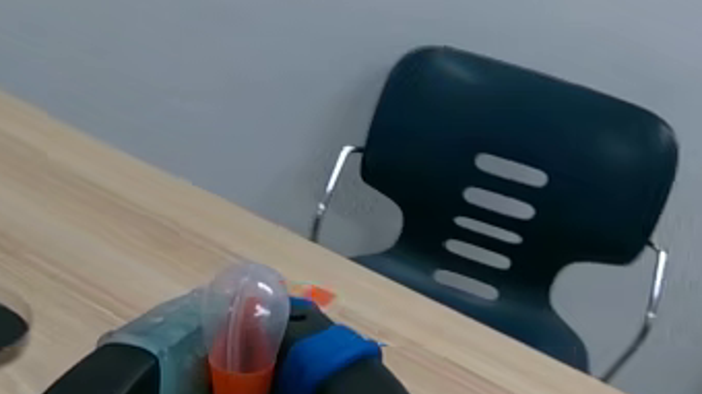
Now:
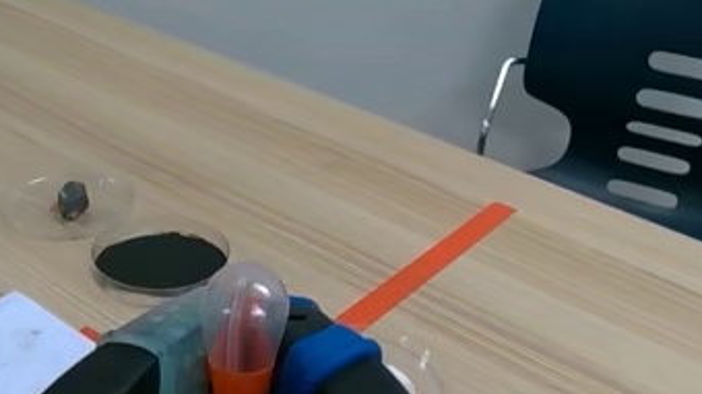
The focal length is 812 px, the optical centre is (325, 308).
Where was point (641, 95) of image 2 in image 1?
[467, 193]
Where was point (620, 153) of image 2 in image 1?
[447, 245]
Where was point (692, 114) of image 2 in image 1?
[513, 214]
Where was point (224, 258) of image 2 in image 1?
[24, 329]
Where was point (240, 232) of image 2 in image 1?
[49, 301]
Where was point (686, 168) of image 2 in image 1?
[507, 263]
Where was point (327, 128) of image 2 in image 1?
[154, 200]
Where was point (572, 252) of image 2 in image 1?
[389, 341]
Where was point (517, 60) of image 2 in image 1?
[355, 149]
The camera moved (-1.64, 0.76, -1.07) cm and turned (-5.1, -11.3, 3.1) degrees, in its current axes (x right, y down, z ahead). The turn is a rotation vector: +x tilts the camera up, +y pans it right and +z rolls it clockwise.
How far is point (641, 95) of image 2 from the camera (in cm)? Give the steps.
Match in image 1: (467, 193)
Lens distortion: small
Corrected for the turn = (467, 193) rotated by (5.1, 11.3, -3.1) degrees = (635, 97)
Disparity in x = 635 - 641 = -6 px, too small to triangulate
Depth ≈ 120.1 cm
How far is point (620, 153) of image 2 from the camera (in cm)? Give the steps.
Match in image 1: (447, 245)
Lens distortion: small
Corrected for the turn = (447, 245) rotated by (5.1, 11.3, -3.1) degrees = (615, 155)
Disparity in x = 615 - 620 = -5 px, too small to triangulate
Depth ≈ 126.6 cm
